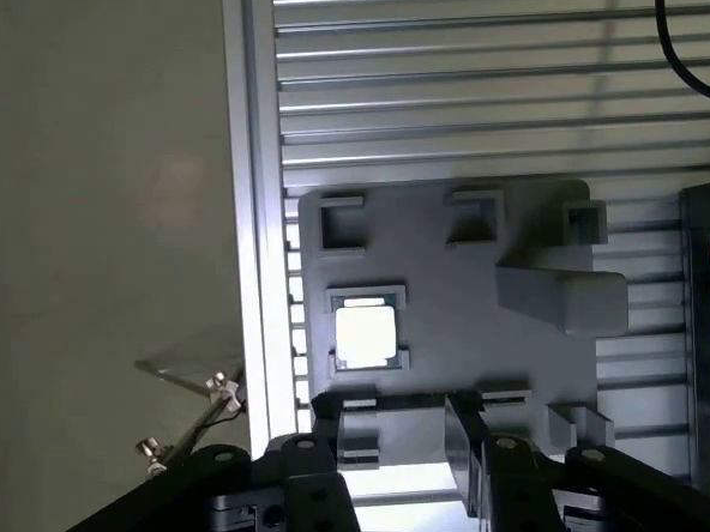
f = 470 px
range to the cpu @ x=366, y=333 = 33.4 cm
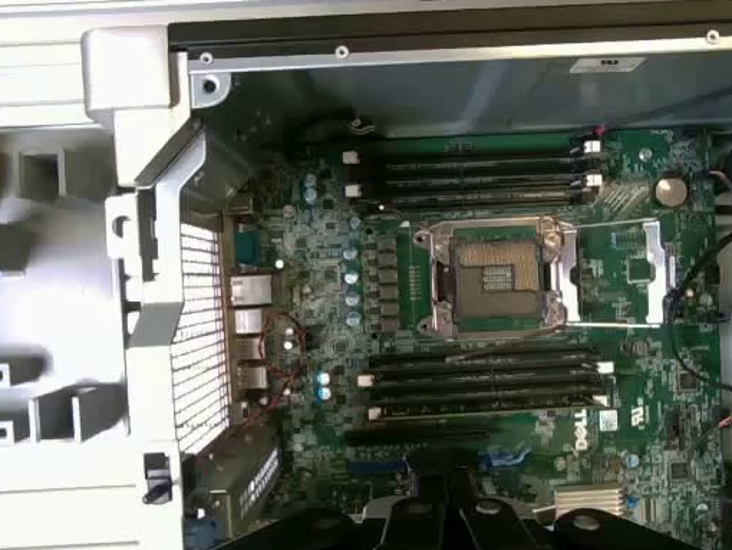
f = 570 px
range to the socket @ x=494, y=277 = 35.4 cm
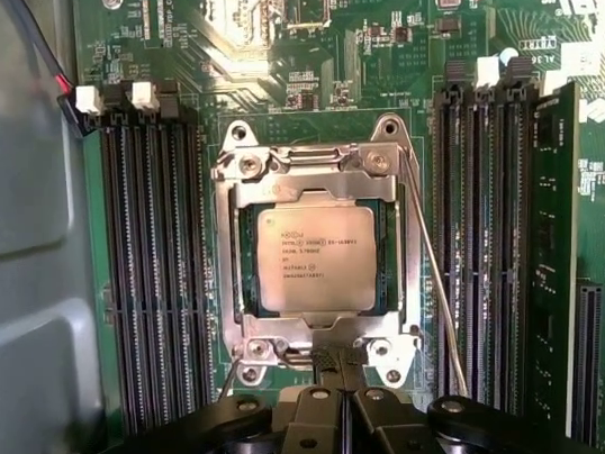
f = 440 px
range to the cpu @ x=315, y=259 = 16.3 cm
